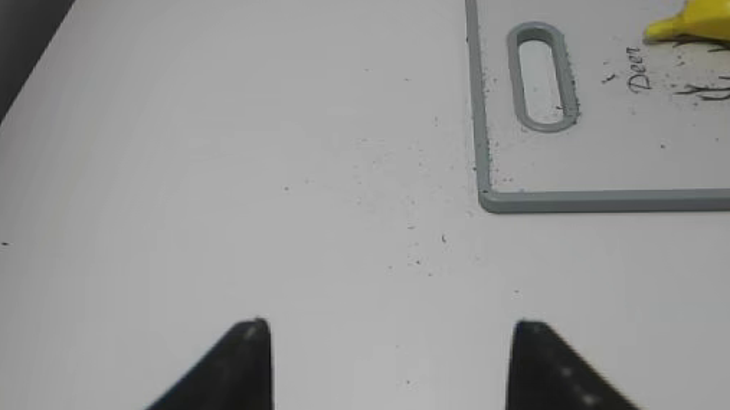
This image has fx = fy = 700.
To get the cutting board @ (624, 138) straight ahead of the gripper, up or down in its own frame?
Down.

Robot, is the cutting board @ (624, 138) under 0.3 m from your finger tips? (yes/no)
No.

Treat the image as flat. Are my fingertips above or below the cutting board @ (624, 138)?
Below.

